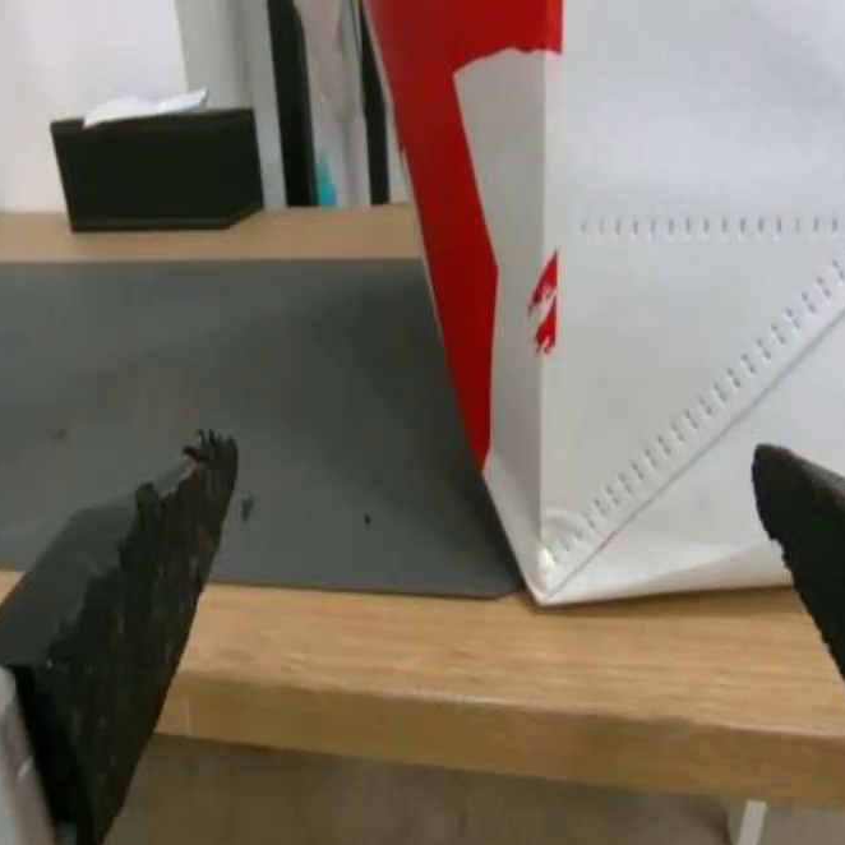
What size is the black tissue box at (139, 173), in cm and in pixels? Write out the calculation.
Actual size ≈ 22.7 cm
Endpoints: (62, 178), (259, 166)
Size in pixels = √((259 − 62)² + (178 − 166)²) = 197 px
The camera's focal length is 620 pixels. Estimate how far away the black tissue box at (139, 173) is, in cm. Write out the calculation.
Distance from the camera = focal length × actual size ÷ size in pixels = 620 × 22.7 ÷ 197 = 71.4 cm
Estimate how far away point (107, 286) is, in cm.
56.6
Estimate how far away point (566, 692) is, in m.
0.23
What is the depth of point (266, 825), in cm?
111.3
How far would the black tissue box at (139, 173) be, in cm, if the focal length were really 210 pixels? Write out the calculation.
Distance from the camera = focal length × actual size ÷ size in pixels = 210 × 22.7 ÷ 197 = 24.2 cm
